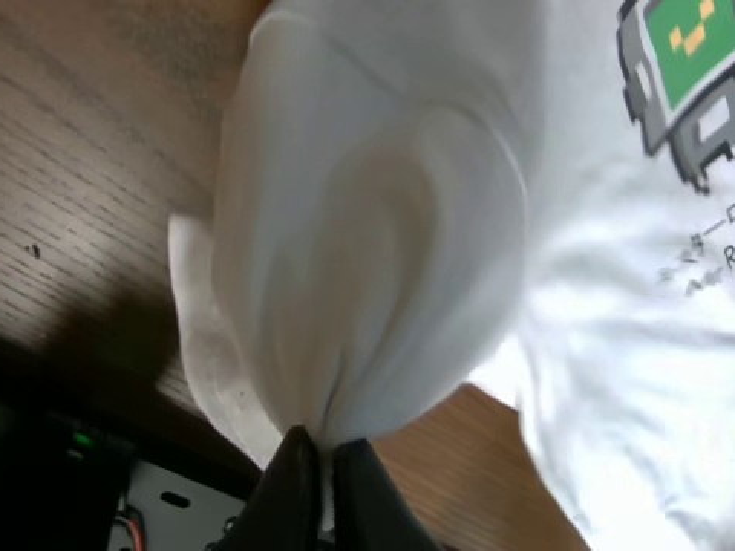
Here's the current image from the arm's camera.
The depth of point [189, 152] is 219 millimetres.
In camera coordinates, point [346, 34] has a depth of 223 millimetres.
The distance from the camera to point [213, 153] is 222 millimetres.
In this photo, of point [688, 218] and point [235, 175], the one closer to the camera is point [235, 175].
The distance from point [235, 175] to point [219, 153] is 12 millimetres.
